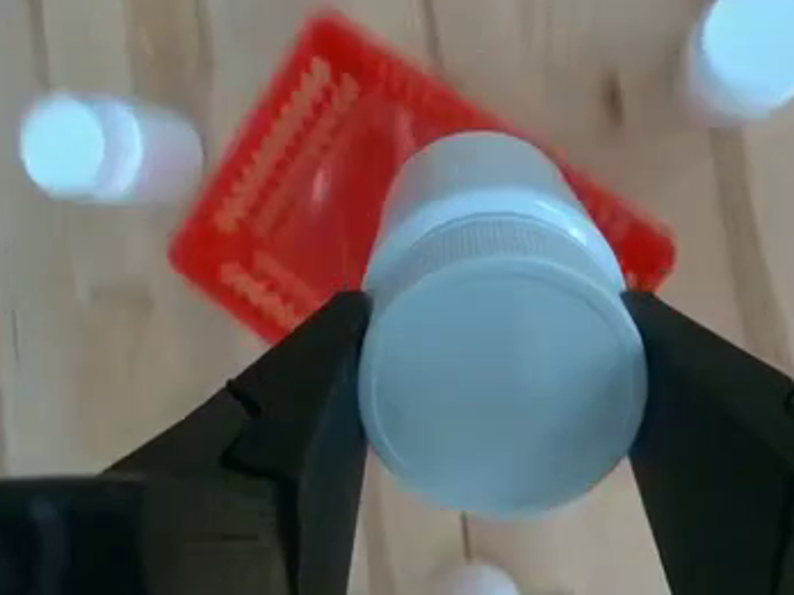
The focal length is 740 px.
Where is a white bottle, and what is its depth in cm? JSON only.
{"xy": [108, 149], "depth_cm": 27.3}
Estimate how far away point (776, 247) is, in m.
0.29
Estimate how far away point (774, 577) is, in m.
0.07
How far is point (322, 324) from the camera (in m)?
0.09
